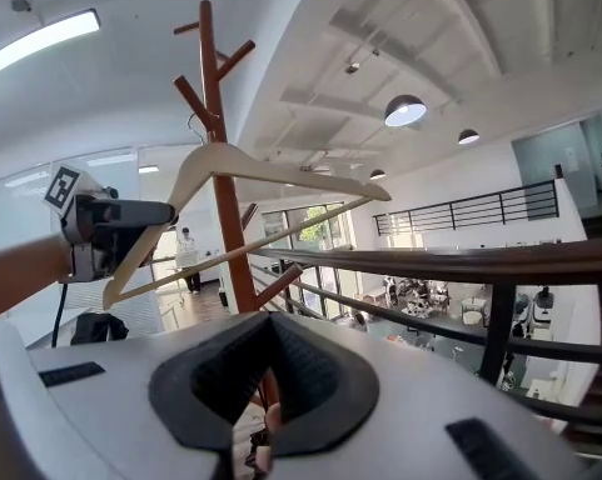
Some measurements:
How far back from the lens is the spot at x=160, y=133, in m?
1.538 m
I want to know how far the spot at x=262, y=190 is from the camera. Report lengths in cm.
477.2 cm
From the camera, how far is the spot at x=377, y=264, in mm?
775 mm
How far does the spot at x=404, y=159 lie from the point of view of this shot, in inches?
190.5 in
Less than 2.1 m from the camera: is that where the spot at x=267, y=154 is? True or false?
false
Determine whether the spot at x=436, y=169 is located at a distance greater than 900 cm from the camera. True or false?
false
